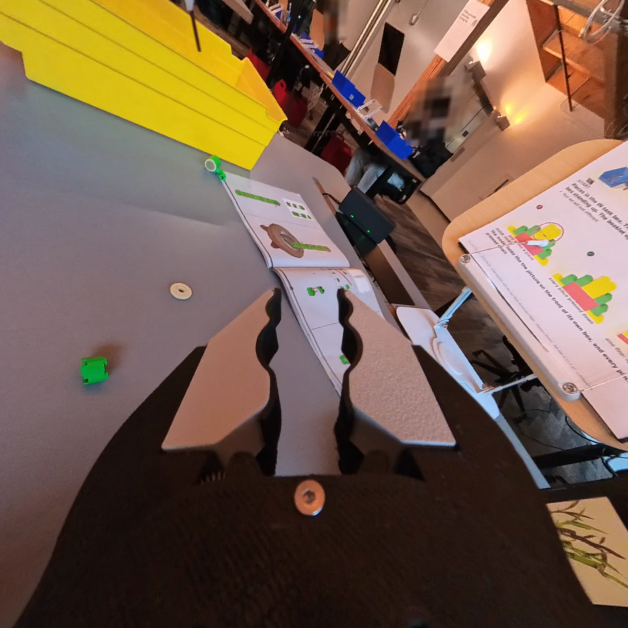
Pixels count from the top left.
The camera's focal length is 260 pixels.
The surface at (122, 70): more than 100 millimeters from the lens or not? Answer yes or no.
yes

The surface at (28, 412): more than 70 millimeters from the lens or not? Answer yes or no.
yes

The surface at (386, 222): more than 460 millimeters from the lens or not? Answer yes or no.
yes

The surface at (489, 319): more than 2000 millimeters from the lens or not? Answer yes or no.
yes

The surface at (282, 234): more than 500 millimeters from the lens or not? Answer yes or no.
no

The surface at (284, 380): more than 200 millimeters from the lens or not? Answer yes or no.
yes

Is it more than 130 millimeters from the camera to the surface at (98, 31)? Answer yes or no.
yes

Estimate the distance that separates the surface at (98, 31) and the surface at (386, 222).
501 millimeters

